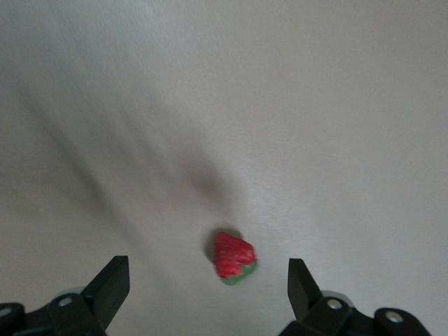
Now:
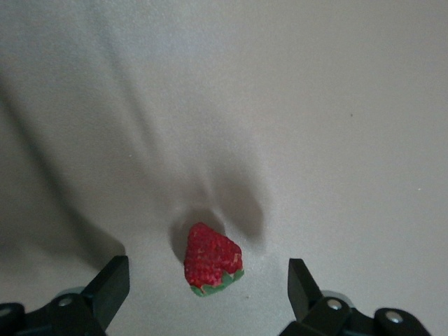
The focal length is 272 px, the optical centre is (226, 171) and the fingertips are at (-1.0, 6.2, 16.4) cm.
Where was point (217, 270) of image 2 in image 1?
[237, 264]
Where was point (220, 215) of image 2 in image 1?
[237, 225]
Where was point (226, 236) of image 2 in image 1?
[242, 239]
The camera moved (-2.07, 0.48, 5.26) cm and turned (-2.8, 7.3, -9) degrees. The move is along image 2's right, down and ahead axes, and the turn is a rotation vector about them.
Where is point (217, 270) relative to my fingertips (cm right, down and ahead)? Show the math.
Match in image 1: (237, 264)
Lens distortion: small
With the camera's turn undone = (237, 264) rotated by (2.8, -7.3, 9) degrees = (189, 248)
Disparity in x = 189 − 217 = -28 px
Pixels from centre = 189 − 226 = -37 px
Depth = (focal length × move right − pixels from centre × move ahead) ÷ disparity = (272 × (-2.07) − (-37) × 5.26) ÷ (-28) = (-563.04 − (-194.62)) ÷ (-28) = -368.42 ÷ (-28) = 13.2 cm
Right of the camera = (x − centre x) × depth ÷ focal length = (217 − 226) × 13.2 ÷ 272 = -0.4 cm
Down from the camera = (y − centre y) × depth ÷ focal length = (270 − 171) × 13.2 ÷ 272 = 4.8 cm
From the fingertips = (right, down, depth) − fingertips = (-0.4, 4.8, 13.2) − (-1.0, 6.2, 16.4) = (0.6, -1.4, -3.2) cm
Between the fingers? maybe
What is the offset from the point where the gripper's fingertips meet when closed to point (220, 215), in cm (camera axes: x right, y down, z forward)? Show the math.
Match in image 1: (237, 225)
Lens distortion: small
With the camera's turn undone = (237, 225) rotated by (2.8, -7.3, 9) degrees = (195, 210)
Disparity in x = 195 − 220 = -25 px
Pixels from centre = 195 − 226 = -31 px
Depth = (focal length × move right − pixels from centre × move ahead) ÷ disparity = (272 × (-2.07) − (-31) × 5.26) ÷ (-25) = (-563.04 − (-163.06)) ÷ (-25) = -399.98 ÷ (-25) = 16.0 cm
Right of the camera = (x − centre x) × depth ÷ focal length = (220 − 226) × 16.0 ÷ 272 = -0.4 cm
Down from the camera = (y − centre y) × depth ÷ focal length = (215 − 171) × 16.0 ÷ 272 = 2.6 cm
From the fingertips = (right, down, depth) − fingertips = (-0.4, 2.6, 16.0) − (-1.0, 6.2, 16.4) = (0.6, -3.6, -0.4) cm
Between the fingers? no
